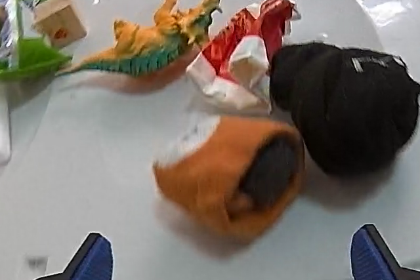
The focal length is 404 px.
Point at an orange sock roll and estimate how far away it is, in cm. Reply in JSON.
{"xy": [228, 178], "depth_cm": 14.9}
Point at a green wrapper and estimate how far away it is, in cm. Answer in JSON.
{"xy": [15, 44], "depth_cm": 27.1}
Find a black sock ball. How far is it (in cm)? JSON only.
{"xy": [344, 112], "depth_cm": 15.4}
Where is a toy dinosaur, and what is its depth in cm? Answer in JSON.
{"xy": [155, 44], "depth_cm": 25.4}
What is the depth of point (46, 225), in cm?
20.5
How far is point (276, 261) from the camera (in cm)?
16.4
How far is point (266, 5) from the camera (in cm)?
22.9
